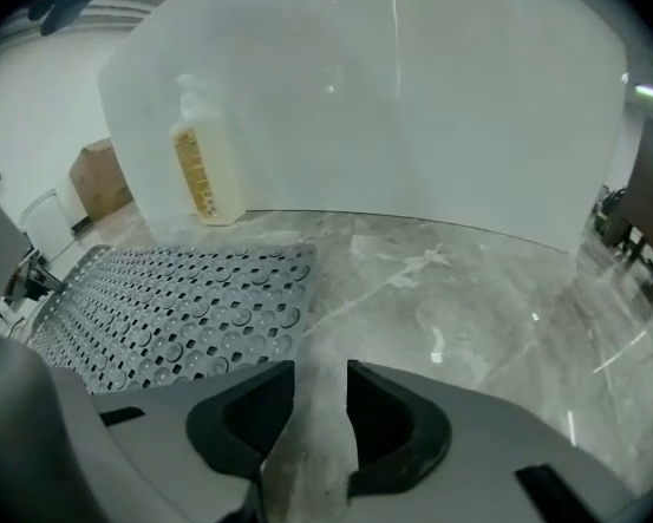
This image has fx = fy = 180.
The spot at pixel (180,210) and the mat at (178,313) differ in depth, and the closer of them is the mat at (178,313).
The spot at pixel (429,286) and the spot at pixel (302,137) differ in depth, and the closer of them is the spot at pixel (429,286).
The spot at pixel (190,283) and the spot at pixel (177,334) differ in depth, and the closer of them is the spot at pixel (177,334).
Relative to the camera, the spot at pixel (372,307) sits at a depth of one hundred eighty-two millimetres.
The z-distance from the camera to the spot at pixel (300,305) is one hundred eighty-six millimetres.
The distance separating the spot at pixel (180,210) and the mat at (178,313) is roughly four hundred five millimetres.
